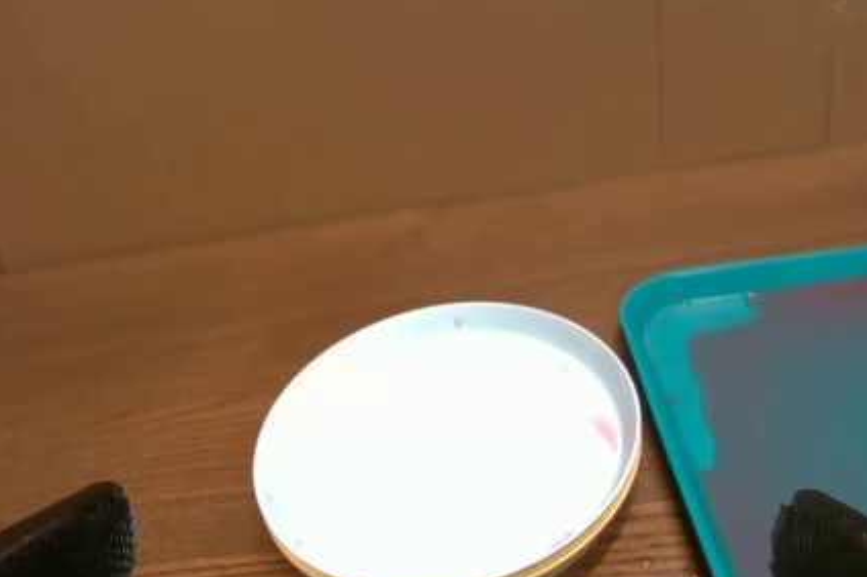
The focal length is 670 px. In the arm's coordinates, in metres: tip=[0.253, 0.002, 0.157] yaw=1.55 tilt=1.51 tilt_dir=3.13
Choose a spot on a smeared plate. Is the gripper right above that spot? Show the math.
Smeared plate: at (446, 453)
Going straight down, the gripper lands: below the image
Gap right in the image ≈ -0.029 m
Gap up in the image ≈ 0.180 m
Image right, in the arm's axes = (cos(yaw), sin(yaw)) = (cos(1.55), sin(1.55)) = (0.021, 1.000)
Image up, in the arm's axes = (-sin(yaw), cos(yaw)) = (-1.000, 0.021)
Move = gap right * image right + gap up * image up = -0.029 * (0.021, 1.000) + 0.180 * (-1.000, 0.021) = (-0.181, -0.025) m
Target = tip + move = (0.253, 0.002) + (-0.181, -0.025) = (0.072, -0.023) m
Distance to move = sqrt((-0.181)^2 + (-0.025)^2) = 0.183 m
Lined up (within 0.02 m)? 0.183 >= 0.02, so no
